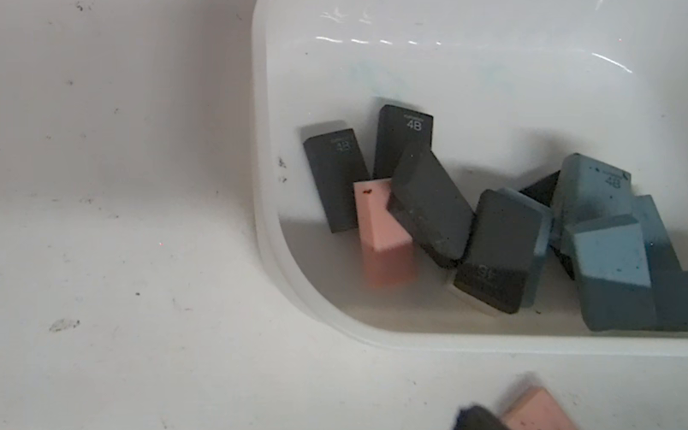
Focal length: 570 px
Which is nearer in depth, the spot at <471, 268> or the spot at <621, 70>?
Answer:
spot at <471, 268>
Distance of the spot at <317, 347> from the lens? I need it in mm.
Answer:
281
how far away is the spot at <539, 421> from the camera in this shot
I need it in mm.
Answer:
299
